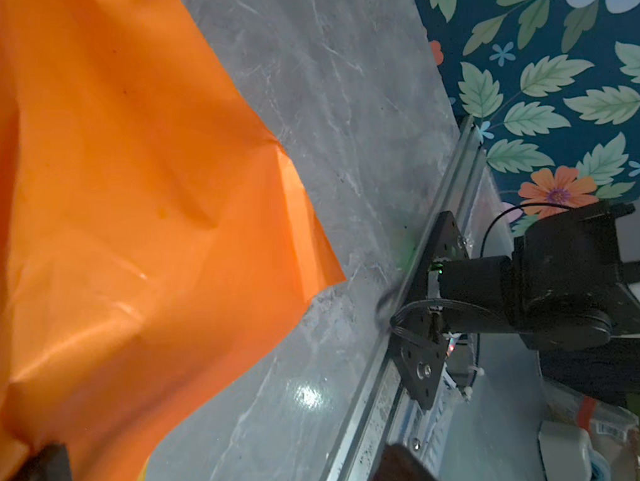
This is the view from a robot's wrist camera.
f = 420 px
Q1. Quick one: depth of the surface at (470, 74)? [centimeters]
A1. About 63.8cm.

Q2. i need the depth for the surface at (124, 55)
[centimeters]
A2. About 10.4cm.

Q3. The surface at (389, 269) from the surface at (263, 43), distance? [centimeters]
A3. About 20.4cm.

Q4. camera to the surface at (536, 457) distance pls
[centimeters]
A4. About 65.9cm.

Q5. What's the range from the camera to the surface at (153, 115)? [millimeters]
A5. About 109mm.

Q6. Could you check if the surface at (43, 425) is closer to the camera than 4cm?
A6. No.

